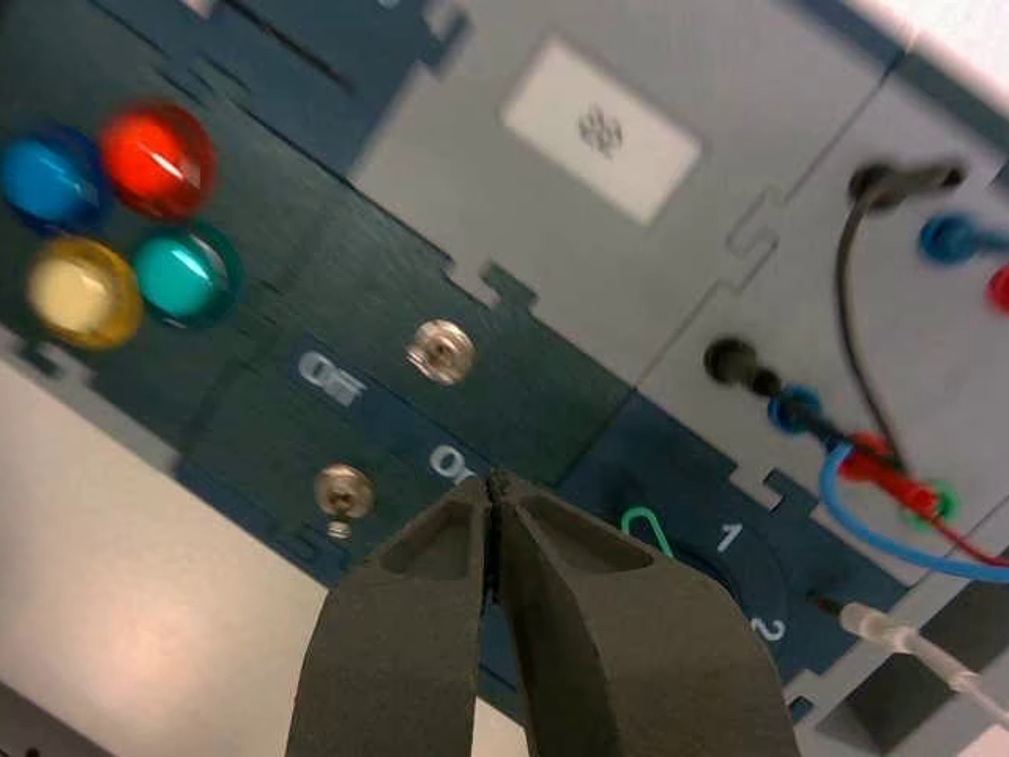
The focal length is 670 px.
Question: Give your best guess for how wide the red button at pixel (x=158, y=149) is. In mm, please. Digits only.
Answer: 30

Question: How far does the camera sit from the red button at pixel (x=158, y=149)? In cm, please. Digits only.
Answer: 18.4

